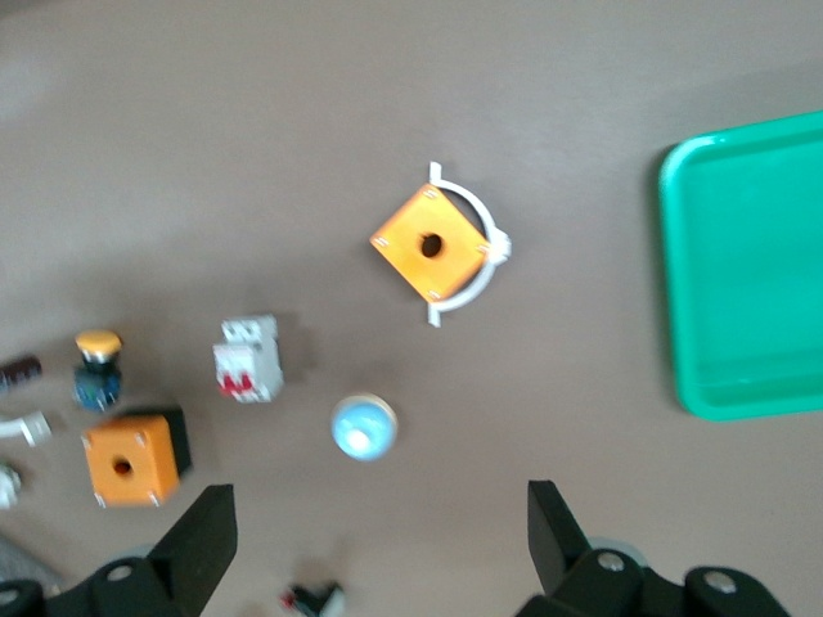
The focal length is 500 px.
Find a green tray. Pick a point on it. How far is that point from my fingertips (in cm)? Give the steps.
Where the fingertips would meet: at (381, 491), depth ≈ 16.4 cm
Green tray: at (741, 189), depth ≈ 44.7 cm
Ahead = object depth - fingertip depth = 44.7 - 16.4 = 28.3 cm
Right of the fingertips ≈ 30.7 cm
Down from the fingertips ≈ -17.0 cm
Straight-line distance = √(ahead² + right² + down²) = √(28.3² + 30.7² + (-17.0)²) = 45.1 cm
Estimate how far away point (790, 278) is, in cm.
45.9
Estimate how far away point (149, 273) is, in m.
0.522
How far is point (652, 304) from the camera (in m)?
0.478
